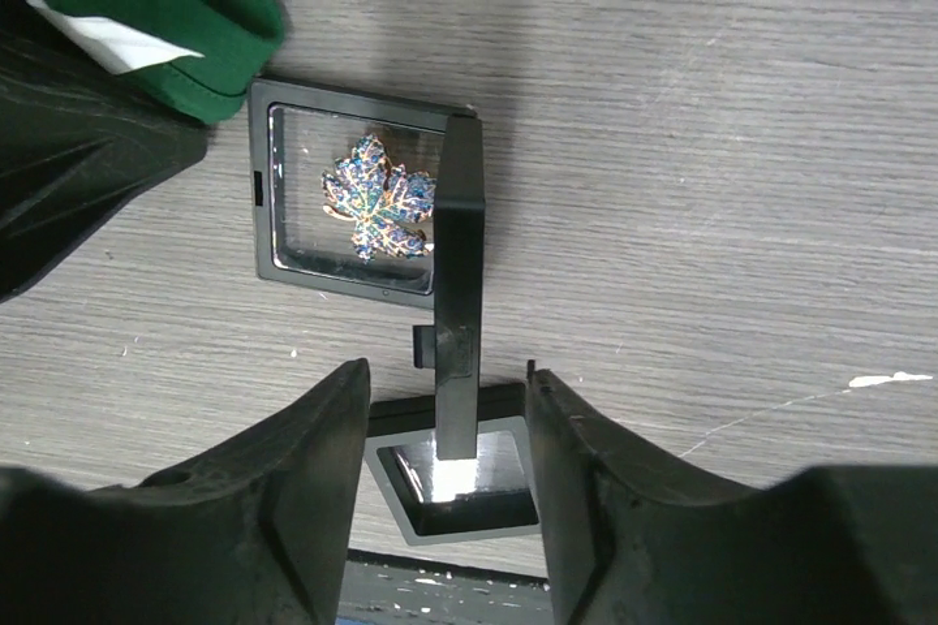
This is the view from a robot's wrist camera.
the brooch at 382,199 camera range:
17.9 cm
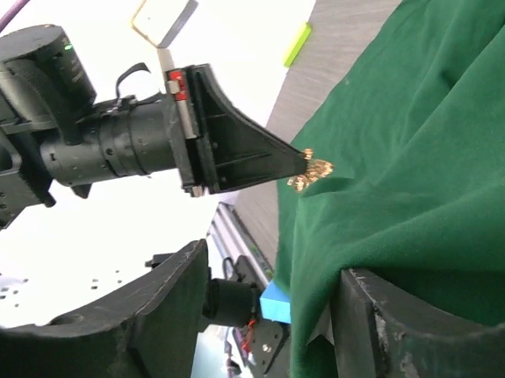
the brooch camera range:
33.3 cm
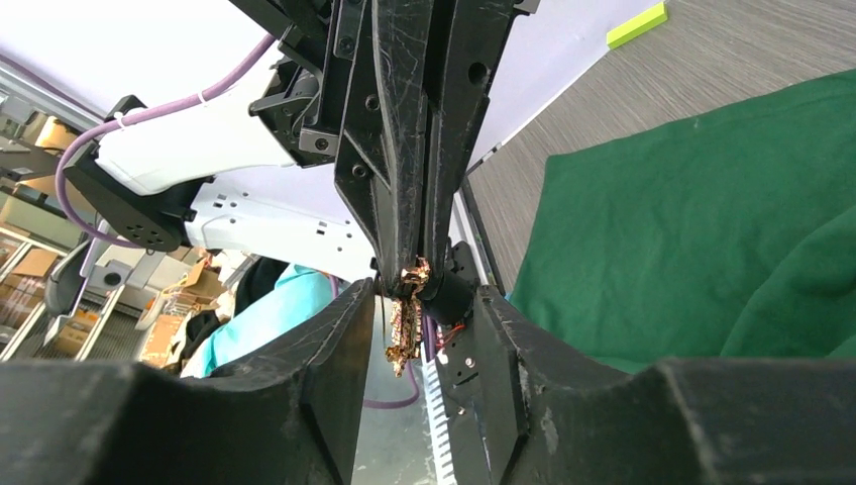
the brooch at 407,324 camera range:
14.2 cm
